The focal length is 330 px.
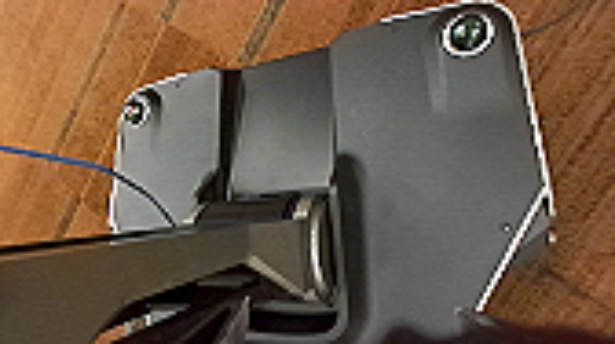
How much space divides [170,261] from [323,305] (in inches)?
9.88

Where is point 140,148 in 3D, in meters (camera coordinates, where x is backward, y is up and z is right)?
(-0.554, 0.040, -0.277)

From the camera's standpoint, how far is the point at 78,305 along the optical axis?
0.153 m

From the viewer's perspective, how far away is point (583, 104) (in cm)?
57.0

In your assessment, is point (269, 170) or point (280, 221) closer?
point (280, 221)

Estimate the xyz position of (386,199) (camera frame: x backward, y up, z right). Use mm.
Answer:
(-408, -34, 98)

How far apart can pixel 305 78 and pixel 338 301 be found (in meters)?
0.327

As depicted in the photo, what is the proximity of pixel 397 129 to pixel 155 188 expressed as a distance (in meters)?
0.390

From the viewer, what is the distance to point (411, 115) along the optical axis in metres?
0.416

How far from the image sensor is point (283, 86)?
52.3 cm

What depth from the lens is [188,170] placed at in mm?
516

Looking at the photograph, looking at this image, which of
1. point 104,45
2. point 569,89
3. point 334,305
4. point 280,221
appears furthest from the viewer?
point 104,45

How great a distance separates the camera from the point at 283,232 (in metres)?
0.317

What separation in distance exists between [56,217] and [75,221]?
0.308 feet

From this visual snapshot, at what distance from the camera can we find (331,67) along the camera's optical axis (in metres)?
0.460

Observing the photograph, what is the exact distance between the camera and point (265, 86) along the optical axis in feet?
1.771

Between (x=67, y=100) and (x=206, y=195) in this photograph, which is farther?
(x=67, y=100)

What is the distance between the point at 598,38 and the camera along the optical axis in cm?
56.8

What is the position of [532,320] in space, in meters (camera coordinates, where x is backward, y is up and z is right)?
(-0.581, -0.262, 0.398)

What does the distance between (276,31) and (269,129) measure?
399 mm

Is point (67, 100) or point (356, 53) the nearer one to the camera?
point (356, 53)

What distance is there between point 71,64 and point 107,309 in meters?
1.140

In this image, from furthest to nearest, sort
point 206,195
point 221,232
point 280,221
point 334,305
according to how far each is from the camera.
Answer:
point 206,195 → point 334,305 → point 280,221 → point 221,232
